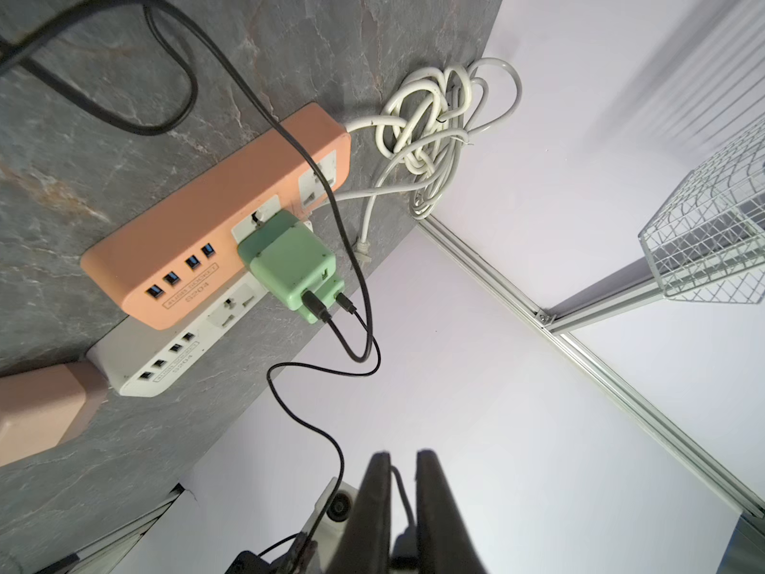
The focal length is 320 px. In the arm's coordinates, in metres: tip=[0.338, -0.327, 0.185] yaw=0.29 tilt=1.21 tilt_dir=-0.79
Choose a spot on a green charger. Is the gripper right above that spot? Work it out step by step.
Green charger: at (287, 258)
Spot straight below the gripper: (23, 121)
Error right in the image ≈ 0.019 m
Error up in the image ≈ -0.090 m
Image right, in the arm's axes = (cos(yaw), sin(yaw)) = (cos(0.29), sin(0.29)) = (0.958, 0.286)
Image up, in the arm's axes = (-sin(yaw), cos(yaw)) = (-0.286, 0.958)
Move = error right * image right + error up * image up = 0.019 * (0.958, 0.286) + (-0.090) * (-0.286, 0.958) = (0.044, -0.081) m
Target = tip + move = (0.338, -0.327) + (0.044, -0.081) = (0.382, -0.408) m
Distance to move = sqrt(0.044^2 + (-0.081)^2) = 0.092 m
Lined up (within 0.02 m)? 0.092 >= 0.02, so no
